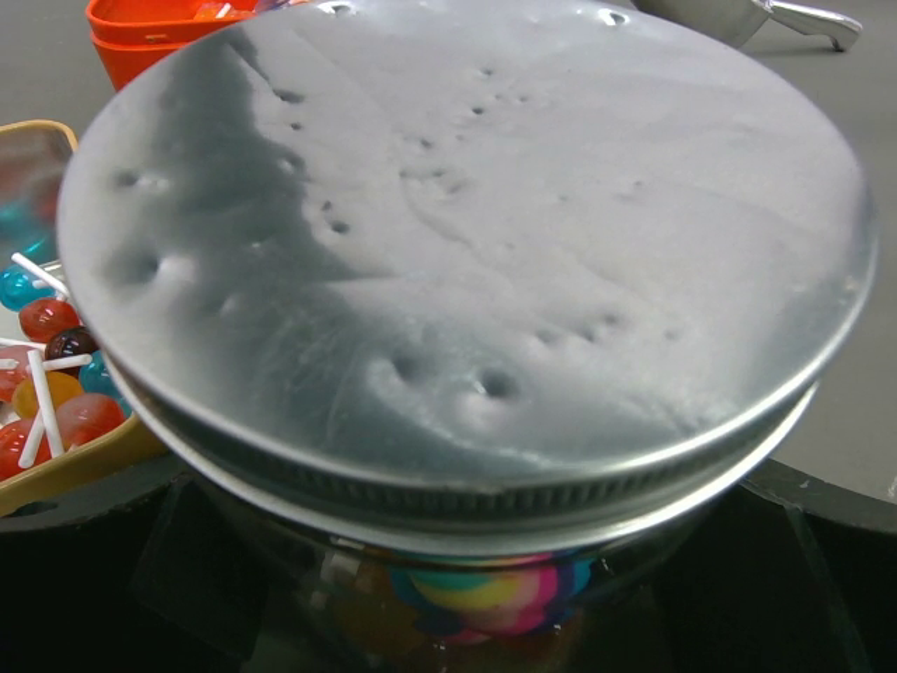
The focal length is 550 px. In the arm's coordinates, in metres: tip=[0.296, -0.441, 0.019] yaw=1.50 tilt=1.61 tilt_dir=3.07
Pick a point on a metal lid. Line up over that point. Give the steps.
Metal lid: pixel (446, 251)
Spot straight below the gripper: (459, 407)
Gap right in the image ≈ 0.000 m
Gap up in the image ≈ -0.047 m (measured in the arm's xy plane; from this camera angle, the point appears above the landing spot)
Image right, in the arm's axes = (cos(yaw), sin(yaw)) = (cos(1.50), sin(1.50)) = (0.071, 0.997)
Image up, in the arm's axes = (-sin(yaw), cos(yaw)) = (-0.997, 0.071)
Move = gap right × image right + gap up × image up = 0.000 × (0.071, 0.997) + (-0.047) × (-0.997, 0.071) = (0.047, -0.003) m
New position = tip + move = (0.296, -0.441) + (0.047, -0.003) = (0.343, -0.444) m
Distance to move = √(0.047² + (-0.003)²) = 0.047 m
Lined up before the move (within 0.02 m)? 0.047 ≥ 0.02, so no
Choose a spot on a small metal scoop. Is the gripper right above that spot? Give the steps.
Small metal scoop: pixel (730, 21)
Spot straight below the gripper: (459, 407)
Gap right in the image ≈ 0.147 m
Gap up in the image ≈ 0.245 m
Image right, in the arm's axes = (cos(yaw), sin(yaw)) = (cos(1.50), sin(1.50)) = (0.071, 0.997)
Image up, in the arm's axes = (-sin(yaw), cos(yaw)) = (-0.997, 0.071)
Move = gap right × image right + gap up × image up = 0.147 × (0.071, 0.997) + 0.245 × (-0.997, 0.071) = (-0.234, 0.164) m
New position = tip + move = (0.296, -0.441) + (-0.234, 0.164) = (0.062, -0.277) m
Distance to move = √((-0.234)² + 0.164²) = 0.286 m
Lined up (within 0.02 m)? 0.286 ≥ 0.02, so no
